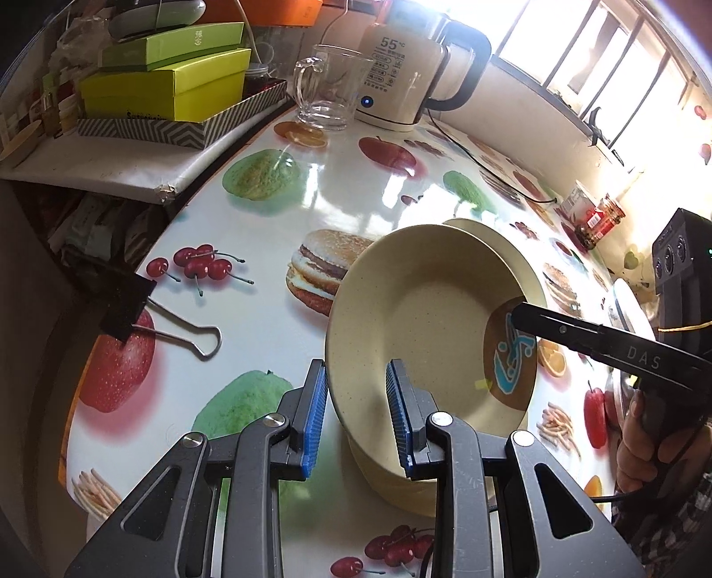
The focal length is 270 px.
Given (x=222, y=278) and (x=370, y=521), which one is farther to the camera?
(x=222, y=278)

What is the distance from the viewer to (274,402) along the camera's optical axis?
147mm

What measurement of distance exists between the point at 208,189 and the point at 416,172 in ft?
0.824

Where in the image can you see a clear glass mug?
[329,89]

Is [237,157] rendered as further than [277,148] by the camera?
No

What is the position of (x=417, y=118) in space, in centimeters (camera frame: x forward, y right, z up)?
(38.9, 10.9, 31.1)

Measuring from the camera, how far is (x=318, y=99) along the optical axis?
0.291 meters

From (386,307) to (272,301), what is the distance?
8.2cm

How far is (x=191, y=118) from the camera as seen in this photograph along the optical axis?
23.6 centimetres

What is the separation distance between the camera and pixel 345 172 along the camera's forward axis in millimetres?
277

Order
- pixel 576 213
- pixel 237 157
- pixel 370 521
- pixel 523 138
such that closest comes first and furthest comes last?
pixel 370 521 → pixel 237 157 → pixel 576 213 → pixel 523 138

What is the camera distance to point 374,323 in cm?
13.3

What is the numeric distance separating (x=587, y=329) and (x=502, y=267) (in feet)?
0.240

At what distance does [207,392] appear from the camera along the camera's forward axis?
0.137m

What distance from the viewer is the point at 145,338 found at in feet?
0.452

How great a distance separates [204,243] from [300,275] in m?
0.082

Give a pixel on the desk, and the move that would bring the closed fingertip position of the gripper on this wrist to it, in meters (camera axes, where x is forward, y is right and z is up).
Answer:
(347,178), offset (0.141, -0.006, 0.162)

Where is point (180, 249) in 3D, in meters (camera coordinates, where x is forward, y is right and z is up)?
(0.177, -0.132, 0.037)

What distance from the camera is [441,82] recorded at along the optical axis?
447 millimetres

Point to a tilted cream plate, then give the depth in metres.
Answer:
(427, 320), 0.149 metres

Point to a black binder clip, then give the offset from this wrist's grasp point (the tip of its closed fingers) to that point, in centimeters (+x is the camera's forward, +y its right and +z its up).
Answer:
(147, 311), offset (1.6, -14.0, 2.5)
